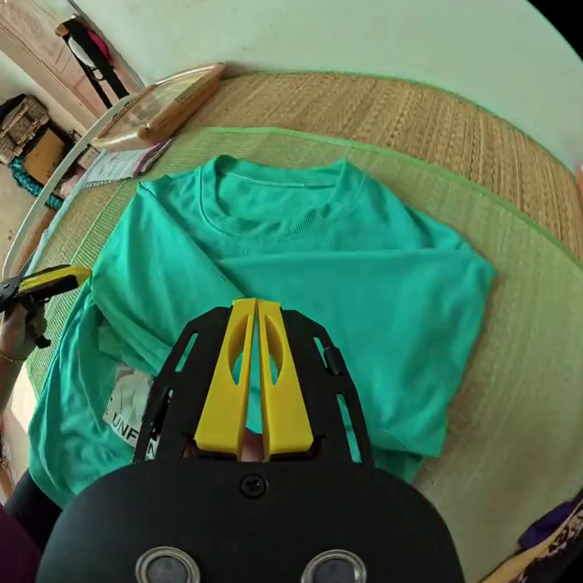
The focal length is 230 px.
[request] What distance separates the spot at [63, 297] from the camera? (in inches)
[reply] 13.0 inches
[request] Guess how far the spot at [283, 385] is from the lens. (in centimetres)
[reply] 7.4 centimetres
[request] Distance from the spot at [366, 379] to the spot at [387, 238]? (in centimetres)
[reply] 14.9 centimetres
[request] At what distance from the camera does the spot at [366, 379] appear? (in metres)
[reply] 0.200 metres
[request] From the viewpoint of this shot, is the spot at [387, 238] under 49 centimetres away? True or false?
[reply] true
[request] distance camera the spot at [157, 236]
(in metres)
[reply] 0.308 metres
